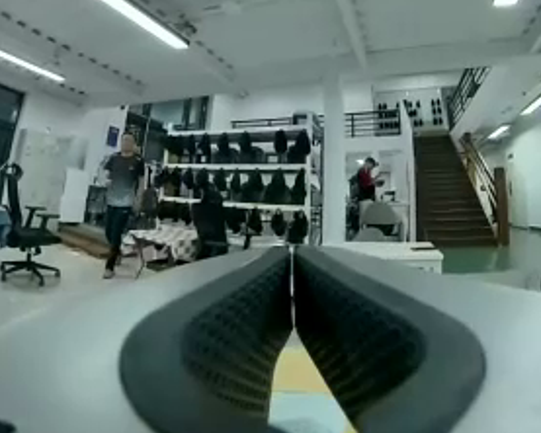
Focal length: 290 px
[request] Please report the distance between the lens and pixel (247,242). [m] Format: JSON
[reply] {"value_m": 3.13}
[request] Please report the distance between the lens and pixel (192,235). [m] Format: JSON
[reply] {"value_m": 3.03}
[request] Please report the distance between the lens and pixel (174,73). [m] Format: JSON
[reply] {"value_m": 3.91}
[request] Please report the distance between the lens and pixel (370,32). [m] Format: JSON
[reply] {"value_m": 2.59}
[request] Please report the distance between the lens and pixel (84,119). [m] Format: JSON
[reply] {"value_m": 4.71}
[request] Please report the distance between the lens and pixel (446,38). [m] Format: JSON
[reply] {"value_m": 2.54}
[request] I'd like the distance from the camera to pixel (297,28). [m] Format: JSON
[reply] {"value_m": 2.64}
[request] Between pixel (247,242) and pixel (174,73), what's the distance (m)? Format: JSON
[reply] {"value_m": 2.73}
